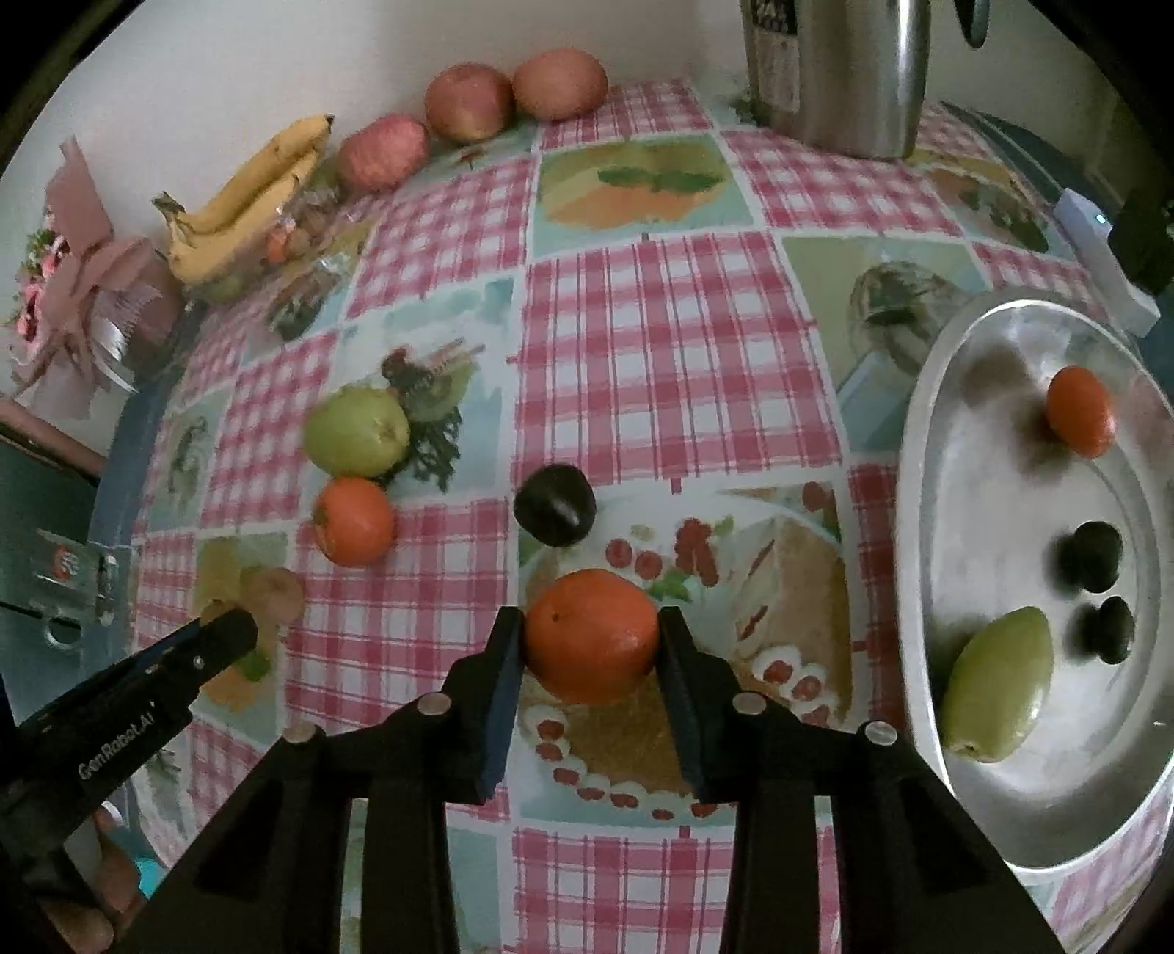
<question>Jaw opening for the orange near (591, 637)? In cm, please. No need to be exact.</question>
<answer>Around 3 cm</answer>
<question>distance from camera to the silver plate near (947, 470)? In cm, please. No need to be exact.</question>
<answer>Around 12 cm</answer>
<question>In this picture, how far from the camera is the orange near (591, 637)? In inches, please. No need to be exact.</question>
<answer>Around 4 in</answer>
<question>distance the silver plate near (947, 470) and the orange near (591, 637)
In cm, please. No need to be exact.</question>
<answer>Around 14 cm</answer>
